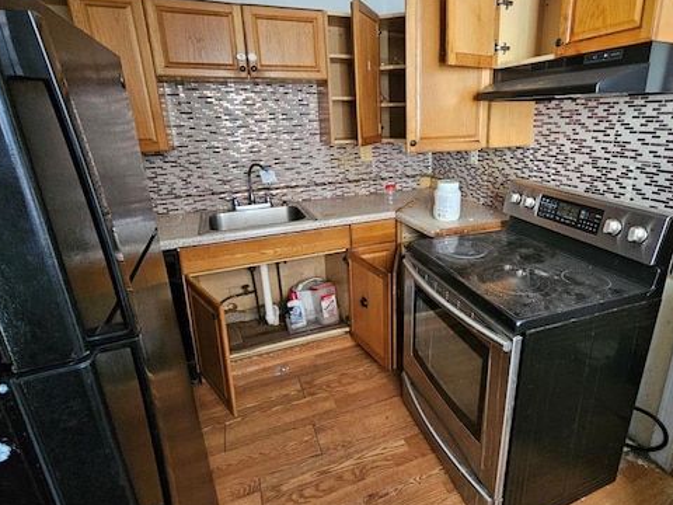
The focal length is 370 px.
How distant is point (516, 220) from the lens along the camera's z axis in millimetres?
1781

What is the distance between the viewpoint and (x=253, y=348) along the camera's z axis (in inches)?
94.1

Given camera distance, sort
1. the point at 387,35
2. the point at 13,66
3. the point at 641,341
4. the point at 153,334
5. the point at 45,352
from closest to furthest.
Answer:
the point at 13,66 → the point at 45,352 → the point at 153,334 → the point at 641,341 → the point at 387,35

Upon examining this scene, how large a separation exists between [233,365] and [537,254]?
1820mm

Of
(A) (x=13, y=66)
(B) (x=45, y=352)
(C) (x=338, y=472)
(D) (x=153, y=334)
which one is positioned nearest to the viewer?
(A) (x=13, y=66)

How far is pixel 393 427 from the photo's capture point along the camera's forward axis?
1809 millimetres

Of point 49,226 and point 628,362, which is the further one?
point 628,362

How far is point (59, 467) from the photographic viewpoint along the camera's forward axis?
0.68 metres

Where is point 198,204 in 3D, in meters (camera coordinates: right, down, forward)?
(-0.83, -0.31, 2.40)

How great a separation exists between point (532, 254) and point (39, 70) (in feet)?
5.17

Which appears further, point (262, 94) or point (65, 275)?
point (262, 94)

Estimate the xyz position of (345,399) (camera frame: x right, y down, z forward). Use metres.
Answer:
(0.07, 0.77, 2.02)

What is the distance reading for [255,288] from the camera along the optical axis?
2707mm

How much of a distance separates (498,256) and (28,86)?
1468mm

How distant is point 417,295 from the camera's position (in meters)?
1.61

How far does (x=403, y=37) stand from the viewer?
2.22 metres

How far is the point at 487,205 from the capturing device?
2.17 meters

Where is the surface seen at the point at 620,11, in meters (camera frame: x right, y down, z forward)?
(0.92, -0.78, 1.04)

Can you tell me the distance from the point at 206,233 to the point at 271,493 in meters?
1.20

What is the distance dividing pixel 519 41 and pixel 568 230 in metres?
0.94

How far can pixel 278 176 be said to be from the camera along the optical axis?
2475 mm

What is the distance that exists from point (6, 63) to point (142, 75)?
5.19 feet

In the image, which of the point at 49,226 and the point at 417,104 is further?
the point at 417,104
